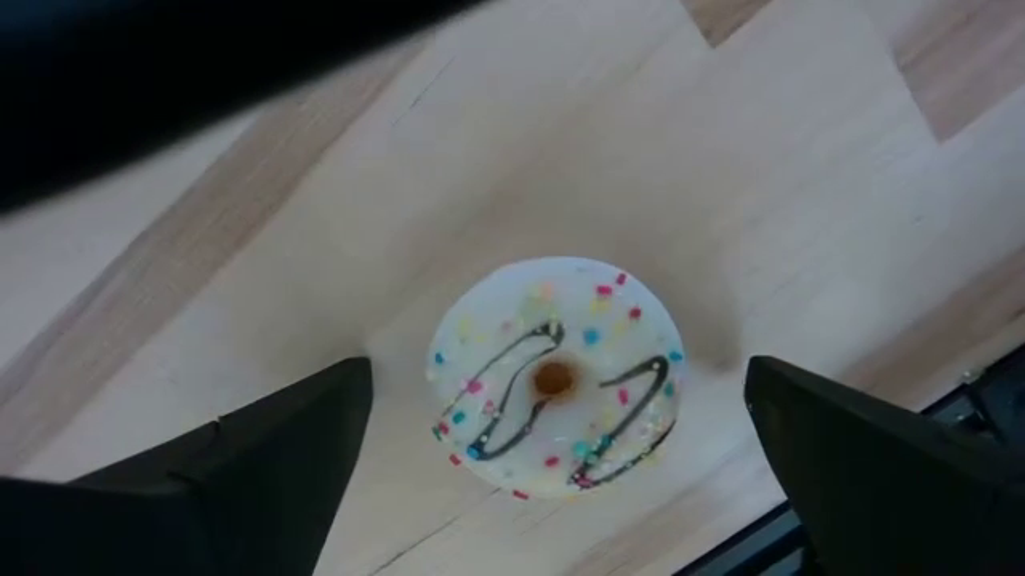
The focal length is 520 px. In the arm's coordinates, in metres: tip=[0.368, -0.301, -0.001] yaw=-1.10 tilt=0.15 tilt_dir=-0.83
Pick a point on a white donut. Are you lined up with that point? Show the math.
White donut: at (554, 380)
Where the gripper would land: (564, 383)
Gap right in the image ≈ -0.005 m
Gap up in the image ≈ 0.007 m
Image right, in the arm's axes = (cos(yaw), sin(yaw)) = (cos(-1.10), sin(-1.10)) = (0.454, -0.891)
Image up, in the arm's axes = (-sin(yaw), cos(yaw)) = (0.891, 0.454)
Move = gap right × image right + gap up × image up = -0.005 × (0.454, -0.891) + 0.007 × (0.891, 0.454) = (0.004, 0.008) m
Goal = tip + move = (0.368, -0.301) + (0.004, 0.008) = (0.372, -0.293) m
Length of the move = √(0.004² + 0.008²) = 0.009 m
Lined up (within 0.02 m)? 0.009 < 0.02, so yes
